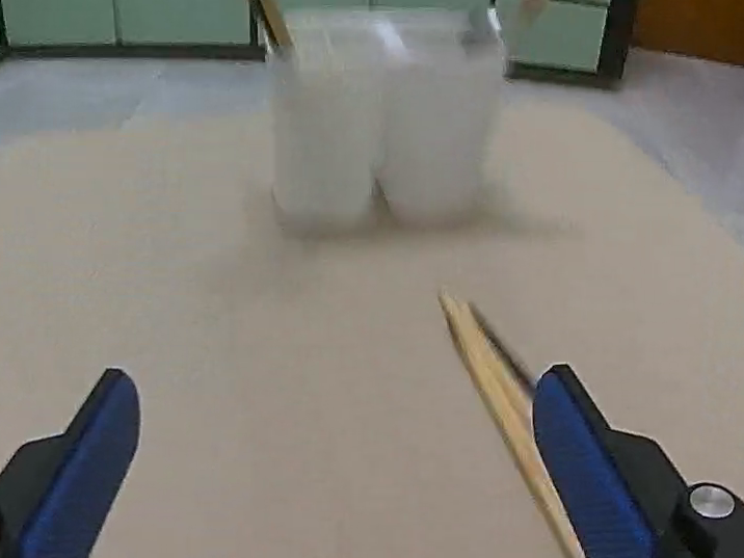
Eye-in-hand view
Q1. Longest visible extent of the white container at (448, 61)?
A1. roughly 0.147 m

